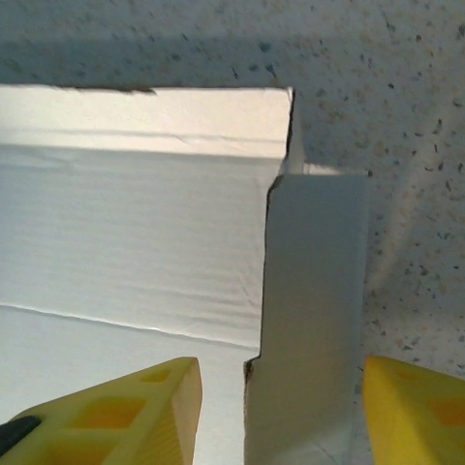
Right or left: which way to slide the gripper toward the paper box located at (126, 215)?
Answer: left
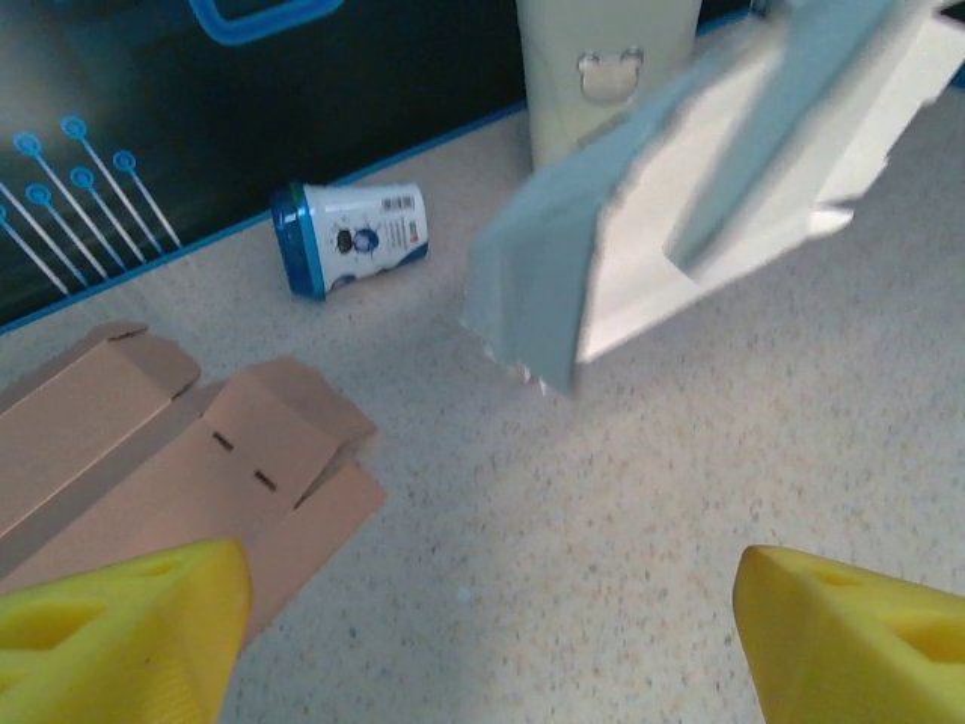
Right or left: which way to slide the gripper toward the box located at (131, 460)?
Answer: left
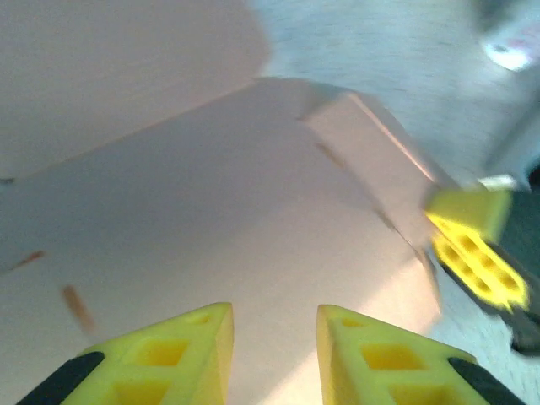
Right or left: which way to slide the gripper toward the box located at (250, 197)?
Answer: left
